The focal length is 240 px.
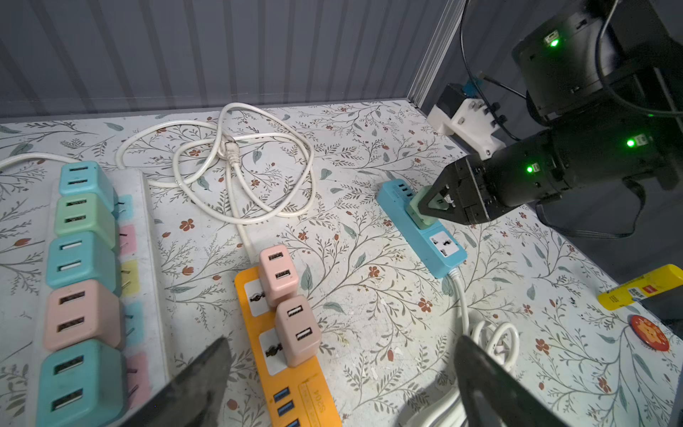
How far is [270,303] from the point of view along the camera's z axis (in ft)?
0.71

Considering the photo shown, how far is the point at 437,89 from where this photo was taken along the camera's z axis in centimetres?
69.8

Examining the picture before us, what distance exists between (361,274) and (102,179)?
29.4cm

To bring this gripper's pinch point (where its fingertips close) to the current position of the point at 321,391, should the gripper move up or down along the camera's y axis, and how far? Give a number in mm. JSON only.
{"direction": "down", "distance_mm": 90}

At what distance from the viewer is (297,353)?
0.580 ft

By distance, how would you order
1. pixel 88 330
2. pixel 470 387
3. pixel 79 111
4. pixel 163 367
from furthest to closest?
pixel 79 111 → pixel 163 367 → pixel 88 330 → pixel 470 387

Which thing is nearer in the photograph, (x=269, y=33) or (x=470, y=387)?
(x=470, y=387)

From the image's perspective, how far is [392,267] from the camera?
334mm

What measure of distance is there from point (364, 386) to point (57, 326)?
24.1cm

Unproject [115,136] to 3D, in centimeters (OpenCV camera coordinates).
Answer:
(-33.7, -10.6, 35.7)

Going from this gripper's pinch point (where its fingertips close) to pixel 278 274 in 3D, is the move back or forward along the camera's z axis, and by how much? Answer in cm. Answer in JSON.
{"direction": "forward", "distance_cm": 11.3}

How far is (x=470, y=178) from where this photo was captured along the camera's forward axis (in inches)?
9.33

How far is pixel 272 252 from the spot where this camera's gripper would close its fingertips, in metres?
0.14

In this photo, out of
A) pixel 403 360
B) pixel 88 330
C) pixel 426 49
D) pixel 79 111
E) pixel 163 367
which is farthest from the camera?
pixel 426 49

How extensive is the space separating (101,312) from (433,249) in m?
0.34

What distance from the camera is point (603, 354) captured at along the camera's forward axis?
0.33 m

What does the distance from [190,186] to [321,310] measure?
0.24 meters

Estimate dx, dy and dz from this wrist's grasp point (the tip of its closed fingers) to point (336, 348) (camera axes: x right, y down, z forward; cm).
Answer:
(-0.5, 8.4, 15.8)

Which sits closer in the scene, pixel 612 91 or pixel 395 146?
pixel 612 91

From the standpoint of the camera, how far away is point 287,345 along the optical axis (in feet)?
0.60

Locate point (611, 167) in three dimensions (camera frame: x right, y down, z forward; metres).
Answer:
(0.194, -0.030, 0.171)

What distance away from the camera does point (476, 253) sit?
38.8 centimetres

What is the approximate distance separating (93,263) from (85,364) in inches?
2.74

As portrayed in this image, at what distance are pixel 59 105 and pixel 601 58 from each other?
2.138 ft

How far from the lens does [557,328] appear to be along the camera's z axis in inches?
13.24

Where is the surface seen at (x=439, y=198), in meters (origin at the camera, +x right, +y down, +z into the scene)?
(0.122, -0.017, 0.298)

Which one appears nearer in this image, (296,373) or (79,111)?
(296,373)
